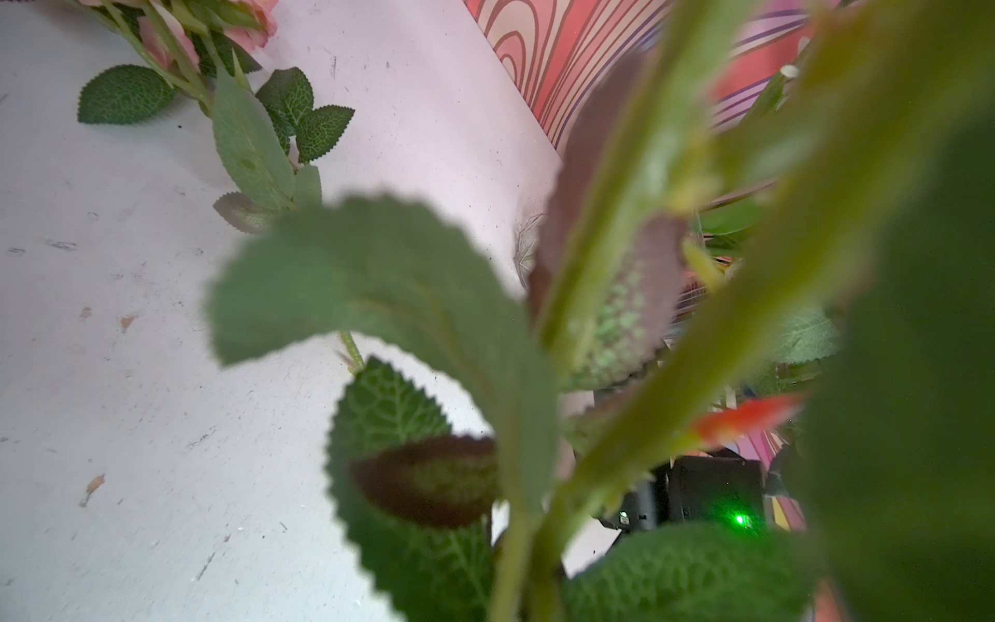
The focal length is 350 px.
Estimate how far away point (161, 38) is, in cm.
14.9
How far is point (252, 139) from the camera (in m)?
0.155
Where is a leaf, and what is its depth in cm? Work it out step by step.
Position in the image: (126, 96)
Edges: (126, 65), (126, 124)
Size in pixels = 124 - 65 = 59 px
Physical size ≈ 2.6 cm
Depth = focal length * physical size / size in pixels = 350 * 2.6 / 59 = 15.4 cm
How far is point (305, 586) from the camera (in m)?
0.188
